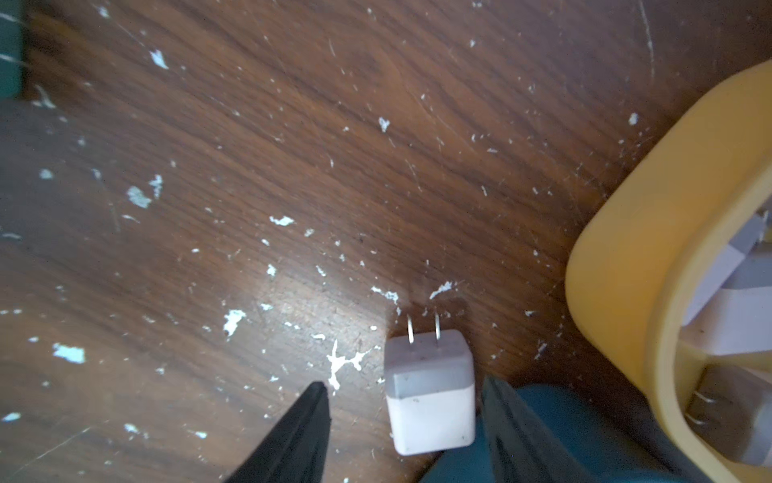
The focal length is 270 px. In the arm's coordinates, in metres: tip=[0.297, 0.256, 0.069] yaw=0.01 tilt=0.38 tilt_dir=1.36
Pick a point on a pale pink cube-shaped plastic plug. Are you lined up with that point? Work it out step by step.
Pale pink cube-shaped plastic plug: at (430, 401)
Going straight down, the gripper lands at: (390, 333)
Gap right in the image ≈ 0.017 m
Gap up in the image ≈ -0.021 m
Image right, in the arm's axes = (cos(yaw), sin(yaw)) = (cos(0.01), sin(0.01)) = (1.000, 0.010)
Image up, in the arm's axes = (-sin(yaw), cos(yaw)) = (-0.010, 1.000)
Move = gap right × image right + gap up × image up = 0.017 × (1.000, 0.010) + (-0.021) × (-0.010, 1.000) = (0.017, -0.021) m
Target = tip + move = (0.297, 0.256) + (0.017, -0.021) = (0.314, 0.235) m
Distance to move = √(0.017² + (-0.021)²) = 0.027 m
Lined up (within 0.02 m)? 0.027 ≥ 0.02, so no
